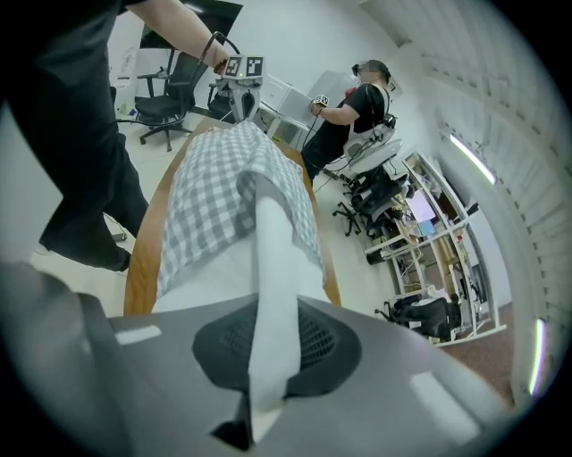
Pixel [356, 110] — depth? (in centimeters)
60.5 cm
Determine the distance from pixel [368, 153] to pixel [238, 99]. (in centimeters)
80.7 cm
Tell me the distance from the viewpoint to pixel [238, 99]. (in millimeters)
272 mm
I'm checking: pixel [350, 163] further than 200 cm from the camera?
no
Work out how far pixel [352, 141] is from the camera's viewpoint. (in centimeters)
76.3 cm
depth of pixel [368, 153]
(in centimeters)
73.6 cm
